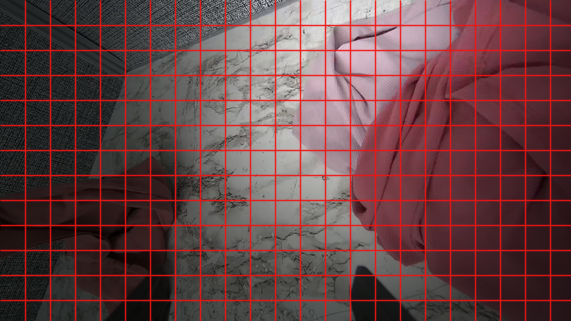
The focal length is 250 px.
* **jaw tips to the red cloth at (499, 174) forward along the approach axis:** 7.2 centimeters
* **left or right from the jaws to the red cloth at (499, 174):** right
